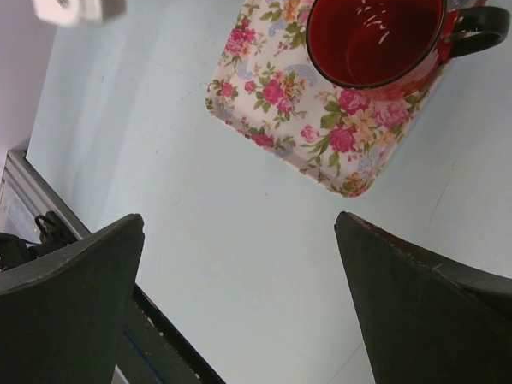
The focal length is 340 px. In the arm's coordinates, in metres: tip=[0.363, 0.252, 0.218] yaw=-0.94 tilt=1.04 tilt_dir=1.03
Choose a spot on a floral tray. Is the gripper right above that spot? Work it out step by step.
Floral tray: at (336, 135)
Where the gripper would land: (359, 203)
Gap right in the picture ≈ -0.019 m
Gap up in the picture ≈ 0.065 m
Picture right, in the arm's axes = (cos(yaw), sin(yaw)) = (cos(-0.94), sin(-0.94)) = (0.590, -0.808)
Picture up, in the arm's axes = (-sin(yaw), cos(yaw)) = (0.808, 0.590)
Move = gap right × picture right + gap up × picture up = -0.019 × (0.590, -0.808) + 0.065 × (0.808, 0.590) = (0.041, 0.054) m
Target = tip + move = (0.363, 0.252) + (0.041, 0.054) = (0.404, 0.306) m
Length of the move = √(0.041² + 0.054²) = 0.068 m
Lined up (within 0.02 m)? 0.068 ≥ 0.02, so no
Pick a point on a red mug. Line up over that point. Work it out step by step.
Red mug: at (384, 31)
Where the gripper would land: (359, 203)
Gap right in the picture ≈ 0.030 m
Gap up in the picture ≈ 0.148 m
Picture right, in the arm's axes = (cos(yaw), sin(yaw)) = (cos(-0.94), sin(-0.94)) = (0.590, -0.808)
Picture up, in the arm's axes = (-sin(yaw), cos(yaw)) = (0.808, 0.590)
Move = gap right × picture right + gap up × picture up = 0.030 × (0.590, -0.808) + 0.148 × (0.808, 0.590) = (0.137, 0.063) m
Target = tip + move = (0.363, 0.252) + (0.137, 0.063) = (0.500, 0.315) m
Length of the move = √(0.137² + 0.063²) = 0.151 m
Lined up already (within 0.02 m)? 0.151 ≥ 0.02, so no
